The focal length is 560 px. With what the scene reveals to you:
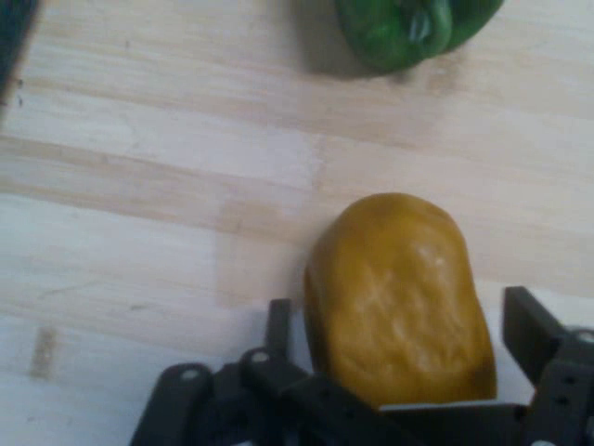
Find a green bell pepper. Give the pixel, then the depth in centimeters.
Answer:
(418,28), 20.8 centimeters

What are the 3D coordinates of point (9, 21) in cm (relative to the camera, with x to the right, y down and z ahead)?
(-11.9, -8.3, 23.4)

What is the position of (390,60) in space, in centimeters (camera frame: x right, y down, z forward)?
(3.7, -6.4, 22.4)

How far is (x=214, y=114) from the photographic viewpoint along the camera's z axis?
236 mm

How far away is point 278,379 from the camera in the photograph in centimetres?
12.2

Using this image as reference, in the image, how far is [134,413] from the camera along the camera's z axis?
215 millimetres

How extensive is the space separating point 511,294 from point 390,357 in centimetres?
4.1

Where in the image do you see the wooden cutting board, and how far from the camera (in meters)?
(140, 186), 0.232 meters

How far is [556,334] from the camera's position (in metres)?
0.142

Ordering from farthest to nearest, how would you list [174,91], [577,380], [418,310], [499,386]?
[174,91] > [499,386] > [418,310] > [577,380]

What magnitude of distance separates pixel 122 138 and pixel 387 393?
0.151 meters

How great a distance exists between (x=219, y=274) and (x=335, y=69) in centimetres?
9.9

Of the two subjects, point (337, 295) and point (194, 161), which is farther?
point (194, 161)

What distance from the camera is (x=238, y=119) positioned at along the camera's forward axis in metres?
0.235

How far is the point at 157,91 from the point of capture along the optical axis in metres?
0.239

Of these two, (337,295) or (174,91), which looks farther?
(174,91)

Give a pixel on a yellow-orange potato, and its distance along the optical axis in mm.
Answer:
(399, 289), 166 mm

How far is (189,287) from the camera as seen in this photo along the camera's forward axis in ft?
0.731

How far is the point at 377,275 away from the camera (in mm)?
168

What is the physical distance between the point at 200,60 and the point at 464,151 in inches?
4.60
